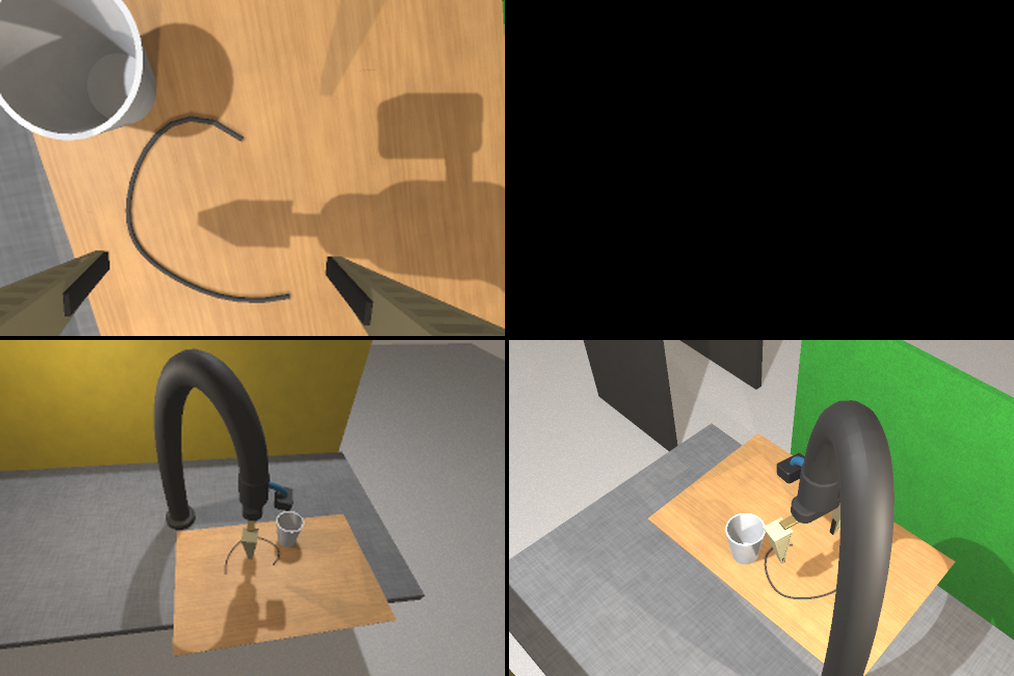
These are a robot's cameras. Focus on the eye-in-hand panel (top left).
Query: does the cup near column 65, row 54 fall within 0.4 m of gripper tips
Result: Yep
